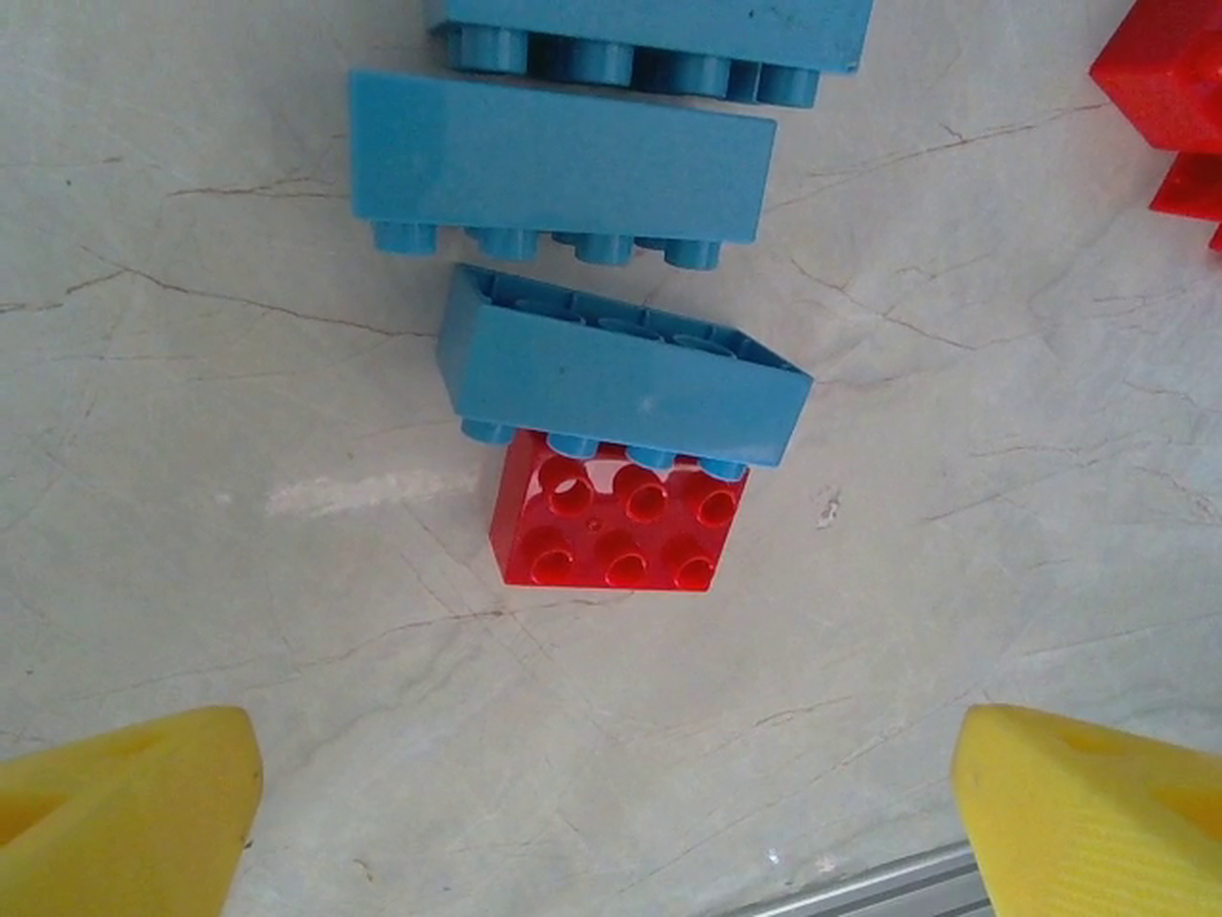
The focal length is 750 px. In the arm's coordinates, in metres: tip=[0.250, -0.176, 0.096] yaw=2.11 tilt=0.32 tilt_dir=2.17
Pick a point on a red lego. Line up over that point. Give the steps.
Red lego: pixel (621, 512)
Going straight down, the gripper lands at: (497, 506)
Gap right in the picture: about 0.024 m
Gap up in the picture: about -0.003 m
Picture right, in the arm's axes = (cos(yaw), sin(yaw)) = (cos(2.11), sin(2.11)) = (-0.513, 0.858)
Picture up, in the arm's axes = (-sin(yaw), cos(yaw)) = (-0.858, -0.513)
Move = gap right * picture right + gap up * picture up = 0.024 * (-0.513, 0.858) + (-0.003) * (-0.858, -0.513) = (-0.010, 0.022) m
Goal = tip + move = (0.250, -0.176) + (-0.010, 0.022) = (0.240, -0.154) m
Length of the move = sqrt((-0.010)^2 + 0.022^2) = 0.024 m
Lined up to begin with (within 0.02 m)? 0.024 >= 0.02, so no
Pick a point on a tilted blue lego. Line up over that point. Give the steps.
Tilted blue lego: pixel (621, 369)
Going straight down, the gripper lands at: (497, 506)
Gap right in the picture: about 0.020 m
Gap up in the picture: about 0.031 m
Picture right, in the arm's axes = (cos(yaw), sin(yaw)) = (cos(2.11), sin(2.11)) = (-0.513, 0.858)
Picture up, in the arm's axes = (-sin(yaw), cos(yaw)) = (-0.858, -0.513)
Move = gap right * picture right + gap up * picture up = 0.020 * (-0.513, 0.858) + 0.031 * (-0.858, -0.513) = (-0.037, 0.001) m
Goal = tip + move = (0.250, -0.176) + (-0.037, 0.001) = (0.213, -0.175) m
Length of the move = sqrt((-0.037)^2 + 0.001^2) = 0.037 m
Lined up to begin with (within 0.02 m)? 0.037 >= 0.02, so no
